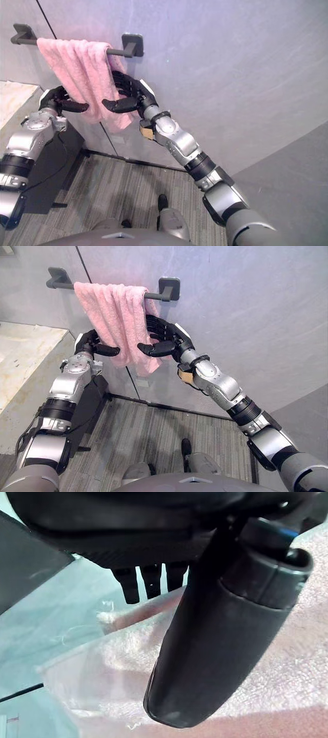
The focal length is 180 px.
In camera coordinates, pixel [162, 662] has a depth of 7.2 centimetres.
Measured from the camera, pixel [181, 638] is 6.3 centimetres away.
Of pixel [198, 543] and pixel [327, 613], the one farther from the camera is pixel [327, 613].
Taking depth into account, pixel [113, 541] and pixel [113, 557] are 1.0 centimetres apart.
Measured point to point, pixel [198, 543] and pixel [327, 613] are 8.3 centimetres apart.
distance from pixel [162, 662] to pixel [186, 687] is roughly 1.3 centimetres
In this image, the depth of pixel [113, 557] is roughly 6.9 centimetres.
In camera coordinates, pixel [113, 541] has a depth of 6.0 centimetres.
